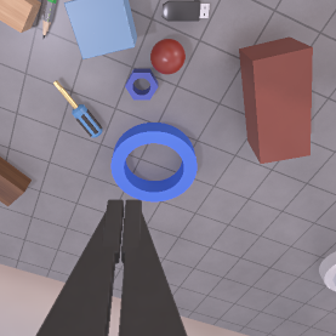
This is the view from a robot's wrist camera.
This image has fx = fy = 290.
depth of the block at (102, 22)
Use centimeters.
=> About 23.8 centimeters
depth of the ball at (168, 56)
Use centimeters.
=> About 27.4 centimeters
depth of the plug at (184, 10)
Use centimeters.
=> About 27.4 centimeters
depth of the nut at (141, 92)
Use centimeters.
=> About 32.3 centimeters
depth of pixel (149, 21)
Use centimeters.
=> About 28.5 centimeters
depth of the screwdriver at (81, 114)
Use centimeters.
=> About 32.6 centimeters
